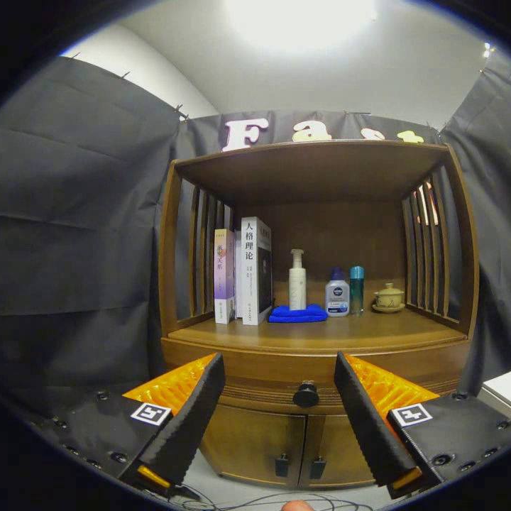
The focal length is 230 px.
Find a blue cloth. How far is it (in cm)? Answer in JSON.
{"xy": [313, 314], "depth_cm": 51.5}
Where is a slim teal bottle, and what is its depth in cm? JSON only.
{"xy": [357, 272], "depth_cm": 56.1}
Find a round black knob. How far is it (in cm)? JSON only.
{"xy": [306, 394], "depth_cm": 27.2}
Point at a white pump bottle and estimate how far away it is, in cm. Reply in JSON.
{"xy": [297, 272], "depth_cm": 57.6}
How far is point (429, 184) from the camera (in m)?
0.463
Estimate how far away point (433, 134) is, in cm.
137.2
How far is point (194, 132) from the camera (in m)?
1.188
